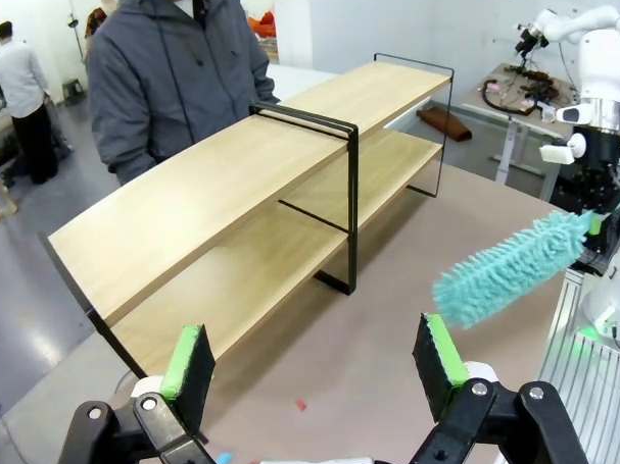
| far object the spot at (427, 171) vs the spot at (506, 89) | the spot at (506, 89) |
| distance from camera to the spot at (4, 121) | 2.362 m |
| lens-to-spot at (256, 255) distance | 0.609 m |
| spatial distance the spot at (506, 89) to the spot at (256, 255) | 1.999 m |
